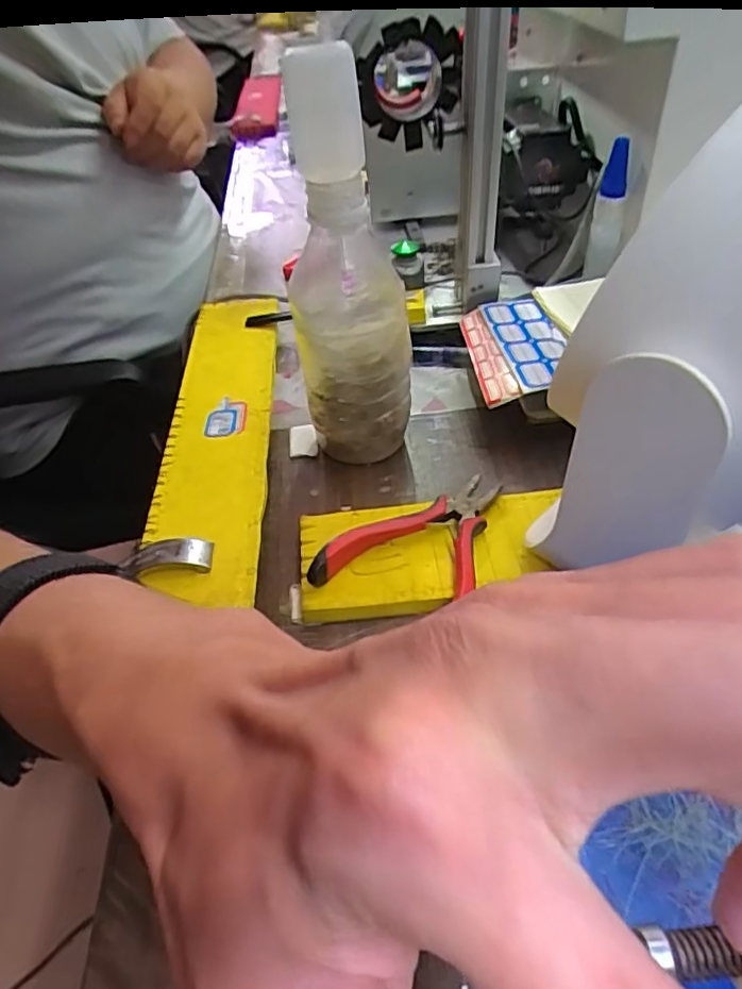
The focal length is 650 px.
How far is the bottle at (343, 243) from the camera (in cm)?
33.3
